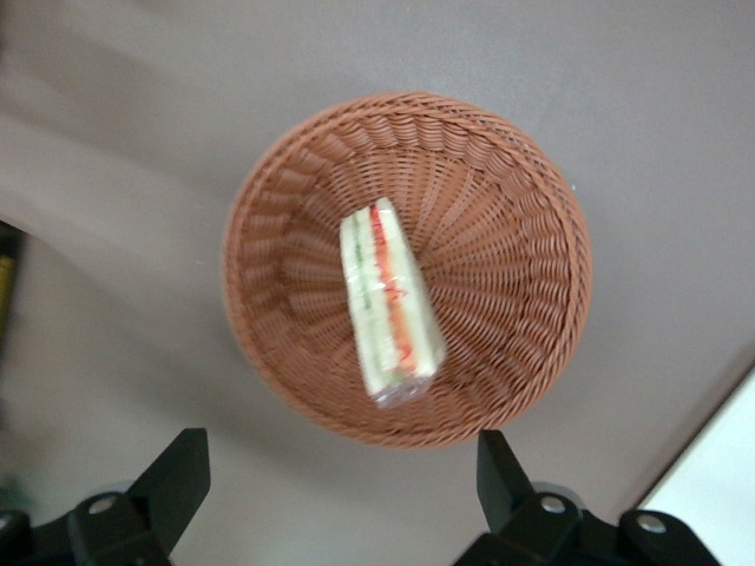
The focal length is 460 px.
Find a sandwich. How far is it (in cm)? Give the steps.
Pixel: (389, 304)
Endpoints: (372, 206), (411, 398)
Span in the image = sqrt((411 - 372)^2 + (398 - 206)^2) = 196 px
True span: about 15.1 cm
Depth = focal length * true span / span in the image = 460 * 15.1 / 196 = 35.4 cm
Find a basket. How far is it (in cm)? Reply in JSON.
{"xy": [507, 236], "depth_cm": 38.3}
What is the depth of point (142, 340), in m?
0.470
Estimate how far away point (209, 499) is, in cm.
52.0
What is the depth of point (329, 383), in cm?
42.6
